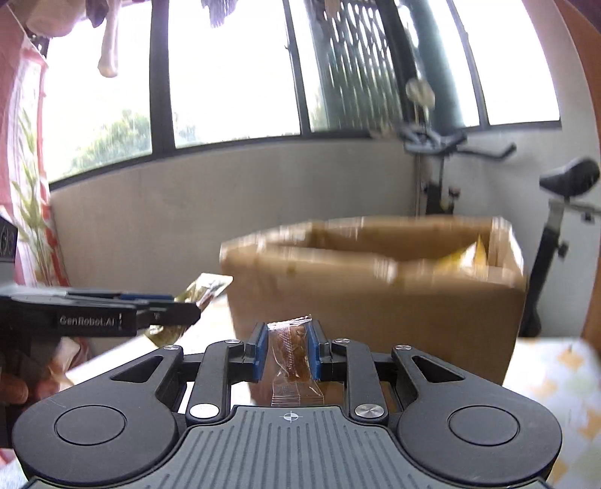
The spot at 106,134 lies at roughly 1121 mm from the camera.
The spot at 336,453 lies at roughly 45 mm from the camera.
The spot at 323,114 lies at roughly 1467 mm from the camera.
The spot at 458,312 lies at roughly 158 mm from the camera.
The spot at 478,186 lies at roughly 1100 mm from the camera.
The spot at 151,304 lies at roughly 163 mm from the camera.
